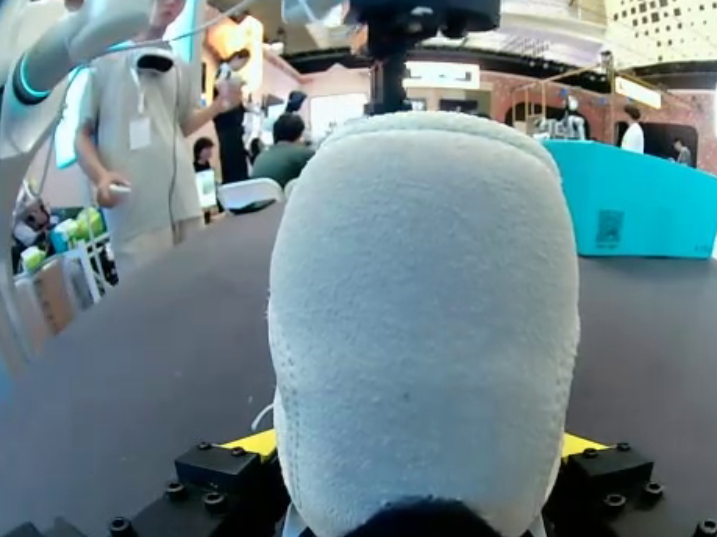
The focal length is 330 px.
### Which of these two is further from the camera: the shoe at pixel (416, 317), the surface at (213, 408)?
the surface at (213, 408)

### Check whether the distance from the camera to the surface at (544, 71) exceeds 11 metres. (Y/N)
N

